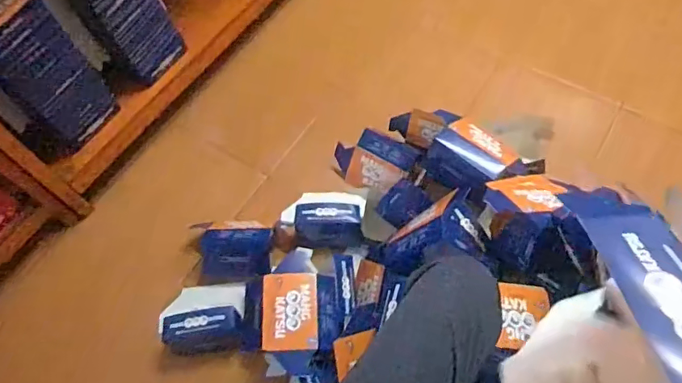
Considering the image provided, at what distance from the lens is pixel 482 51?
1787 millimetres

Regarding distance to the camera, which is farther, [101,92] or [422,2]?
[422,2]

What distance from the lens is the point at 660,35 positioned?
5.505 ft

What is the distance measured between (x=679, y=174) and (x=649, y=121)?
191mm

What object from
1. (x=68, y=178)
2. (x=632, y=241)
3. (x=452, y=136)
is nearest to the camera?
(x=632, y=241)

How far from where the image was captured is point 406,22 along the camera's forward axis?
71.39 inches

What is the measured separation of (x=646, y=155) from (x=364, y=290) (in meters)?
1.074

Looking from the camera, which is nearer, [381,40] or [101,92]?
[101,92]

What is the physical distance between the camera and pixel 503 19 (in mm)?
1854

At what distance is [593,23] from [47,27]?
67.17 inches

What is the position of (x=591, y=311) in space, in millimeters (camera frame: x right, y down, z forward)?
(258, 123, 516)

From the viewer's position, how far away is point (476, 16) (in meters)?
1.858

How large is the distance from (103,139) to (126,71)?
0.671 ft

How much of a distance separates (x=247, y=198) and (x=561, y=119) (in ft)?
3.554

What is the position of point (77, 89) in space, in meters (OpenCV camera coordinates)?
(-0.695, -0.270, 1.334)

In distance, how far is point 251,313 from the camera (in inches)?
50.49

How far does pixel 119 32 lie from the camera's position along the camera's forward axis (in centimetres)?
138.7

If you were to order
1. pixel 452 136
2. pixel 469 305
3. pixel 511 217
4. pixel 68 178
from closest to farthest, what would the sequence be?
pixel 469 305 → pixel 511 217 → pixel 452 136 → pixel 68 178

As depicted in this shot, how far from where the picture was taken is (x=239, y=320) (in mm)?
1267

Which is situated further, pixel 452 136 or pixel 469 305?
pixel 452 136

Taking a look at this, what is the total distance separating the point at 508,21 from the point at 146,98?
1293 millimetres

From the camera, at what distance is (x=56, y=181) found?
4.399 feet

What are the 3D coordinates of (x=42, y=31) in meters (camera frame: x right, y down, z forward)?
(-0.710, -0.379, 1.200)
